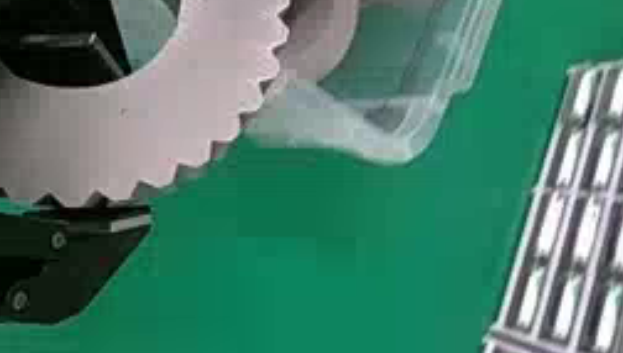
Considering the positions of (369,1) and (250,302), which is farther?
(250,302)

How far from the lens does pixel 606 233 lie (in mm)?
499

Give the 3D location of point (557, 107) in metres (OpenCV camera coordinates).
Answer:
(0.295, -0.083, 0.609)

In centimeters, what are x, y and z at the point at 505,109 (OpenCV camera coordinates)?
(21.2, -7.3, 56.2)

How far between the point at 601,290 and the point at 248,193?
1.120 ft

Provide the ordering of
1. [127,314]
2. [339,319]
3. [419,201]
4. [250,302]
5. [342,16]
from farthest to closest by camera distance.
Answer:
[419,201] > [339,319] > [250,302] > [127,314] > [342,16]

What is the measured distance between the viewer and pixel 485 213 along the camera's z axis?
1.806 feet

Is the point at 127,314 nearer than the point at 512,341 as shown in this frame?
Yes

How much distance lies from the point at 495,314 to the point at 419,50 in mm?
349

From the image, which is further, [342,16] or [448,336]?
[448,336]

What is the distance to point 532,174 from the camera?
0.591 m

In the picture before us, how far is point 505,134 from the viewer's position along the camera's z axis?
0.563m

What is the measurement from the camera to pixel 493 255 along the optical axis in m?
0.560

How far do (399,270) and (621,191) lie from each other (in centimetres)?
24.0

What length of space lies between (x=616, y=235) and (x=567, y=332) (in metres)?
0.104

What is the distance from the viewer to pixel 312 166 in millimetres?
433

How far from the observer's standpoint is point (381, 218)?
1.562 feet

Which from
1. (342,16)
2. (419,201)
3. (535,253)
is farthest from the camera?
(535,253)

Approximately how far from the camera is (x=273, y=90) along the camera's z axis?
0.253 metres

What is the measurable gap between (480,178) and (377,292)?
6.67 inches

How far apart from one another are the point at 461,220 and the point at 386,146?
270mm

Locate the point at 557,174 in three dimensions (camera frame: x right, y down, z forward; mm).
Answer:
(275, -2, 572)

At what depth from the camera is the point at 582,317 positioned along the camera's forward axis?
1.598ft
